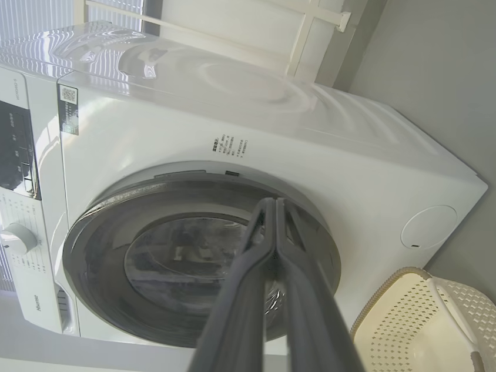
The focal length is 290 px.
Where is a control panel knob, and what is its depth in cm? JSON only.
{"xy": [18, 238], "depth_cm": 46.6}
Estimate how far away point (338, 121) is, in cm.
57.2
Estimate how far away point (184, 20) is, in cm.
121.2
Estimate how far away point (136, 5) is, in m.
1.173
